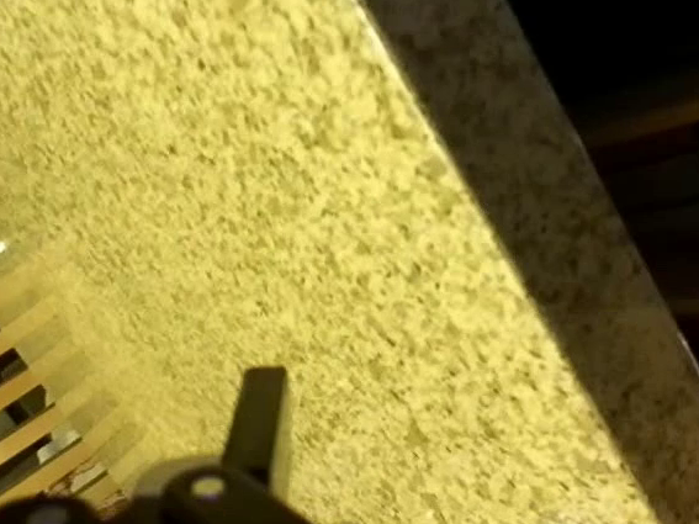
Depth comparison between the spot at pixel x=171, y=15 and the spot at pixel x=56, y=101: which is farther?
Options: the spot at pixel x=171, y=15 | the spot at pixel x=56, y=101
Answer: the spot at pixel x=56, y=101
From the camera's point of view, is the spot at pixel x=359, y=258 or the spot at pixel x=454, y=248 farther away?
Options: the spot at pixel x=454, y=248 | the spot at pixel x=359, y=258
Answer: the spot at pixel x=359, y=258
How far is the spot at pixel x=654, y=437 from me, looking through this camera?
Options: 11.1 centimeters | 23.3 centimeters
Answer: 23.3 centimeters
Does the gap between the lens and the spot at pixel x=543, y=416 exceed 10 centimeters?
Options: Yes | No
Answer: Yes
